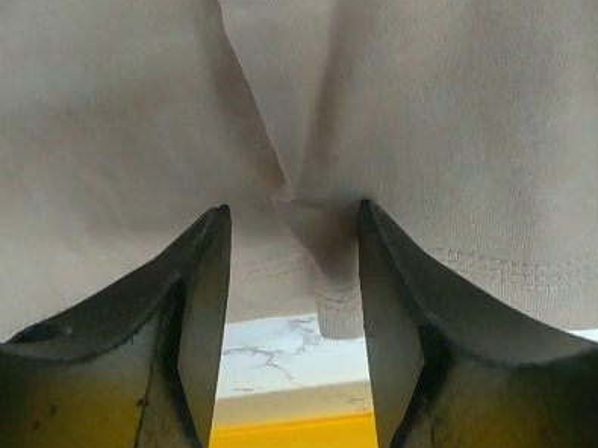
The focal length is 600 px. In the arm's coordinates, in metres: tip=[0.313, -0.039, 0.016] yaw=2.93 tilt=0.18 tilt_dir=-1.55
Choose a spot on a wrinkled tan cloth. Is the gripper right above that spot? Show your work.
Wrinkled tan cloth: pixel (114, 6)
Where the gripper would land: (293, 212)
Offset right in the image ≈ -0.035 m
Offset up in the image ≈ 0.056 m
Image right, in the arm's axes = (cos(yaw), sin(yaw)) = (cos(2.93), sin(2.93)) = (-0.978, 0.210)
Image up, in the arm's axes = (-sin(yaw), cos(yaw)) = (-0.210, -0.978)
Move = offset right × image right + offset up × image up = -0.035 × (-0.978, 0.210) + 0.056 × (-0.210, -0.978) = (0.022, -0.062) m
Target = tip + move = (0.313, -0.039) + (0.022, -0.062) = (0.335, -0.101) m
Length of the move = √(0.022² + (-0.062)²) = 0.066 m
Lined up (within 0.02 m)? 0.066 ≥ 0.02, so no
